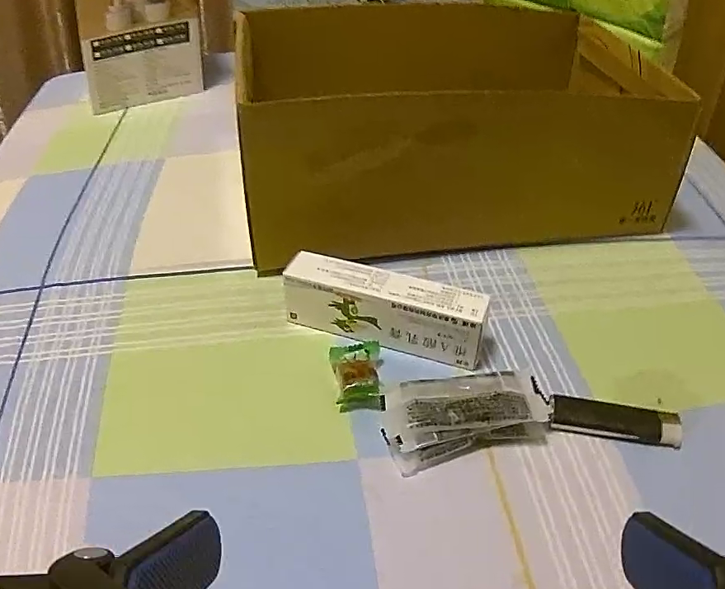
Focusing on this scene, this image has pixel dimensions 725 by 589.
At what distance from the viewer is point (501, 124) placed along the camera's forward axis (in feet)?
1.254

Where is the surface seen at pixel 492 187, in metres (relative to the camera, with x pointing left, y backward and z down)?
(-0.089, -0.418, -0.075)

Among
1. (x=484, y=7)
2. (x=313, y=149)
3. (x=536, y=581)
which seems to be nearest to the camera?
(x=536, y=581)

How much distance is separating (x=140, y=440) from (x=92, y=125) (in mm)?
434

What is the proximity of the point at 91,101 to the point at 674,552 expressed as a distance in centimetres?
69.4

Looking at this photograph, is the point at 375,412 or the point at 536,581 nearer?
the point at 536,581

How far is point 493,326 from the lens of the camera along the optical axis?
1.298ft

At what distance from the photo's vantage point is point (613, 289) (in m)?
0.428

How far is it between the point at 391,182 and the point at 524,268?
121mm

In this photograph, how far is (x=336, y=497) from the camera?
11.72 inches

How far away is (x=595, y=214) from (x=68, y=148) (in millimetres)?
512

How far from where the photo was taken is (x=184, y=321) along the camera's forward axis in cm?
39.6

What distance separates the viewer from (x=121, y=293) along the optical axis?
41.8cm

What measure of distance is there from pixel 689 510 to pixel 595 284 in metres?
0.191

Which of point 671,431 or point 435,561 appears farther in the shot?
point 671,431

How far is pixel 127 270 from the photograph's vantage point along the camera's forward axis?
1.429 feet

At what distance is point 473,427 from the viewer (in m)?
0.308

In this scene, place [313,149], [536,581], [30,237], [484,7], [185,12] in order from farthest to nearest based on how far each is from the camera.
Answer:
[185,12] → [484,7] → [30,237] → [313,149] → [536,581]

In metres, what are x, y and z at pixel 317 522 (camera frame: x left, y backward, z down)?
(0.023, -0.287, 0.111)

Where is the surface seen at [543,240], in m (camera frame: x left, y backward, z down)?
(-0.138, -0.462, -0.044)

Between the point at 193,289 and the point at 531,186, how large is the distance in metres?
0.247

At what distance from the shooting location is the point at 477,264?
0.445 m

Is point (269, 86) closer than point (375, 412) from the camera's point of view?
No
